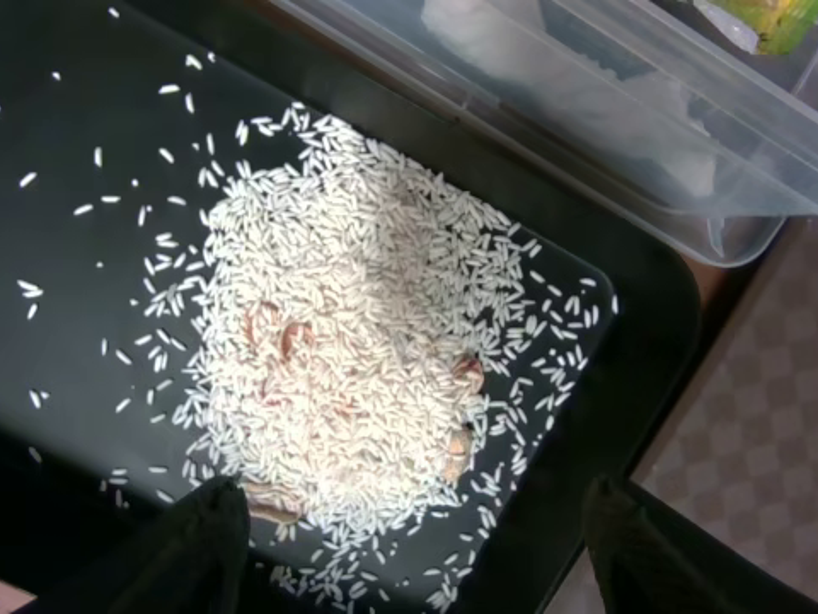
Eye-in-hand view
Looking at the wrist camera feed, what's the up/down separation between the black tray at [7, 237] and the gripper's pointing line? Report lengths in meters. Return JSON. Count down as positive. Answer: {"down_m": -0.009}
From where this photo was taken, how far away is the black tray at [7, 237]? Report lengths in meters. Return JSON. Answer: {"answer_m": 0.194}
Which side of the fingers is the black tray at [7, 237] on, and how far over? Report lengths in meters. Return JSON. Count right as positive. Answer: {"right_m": -0.143}
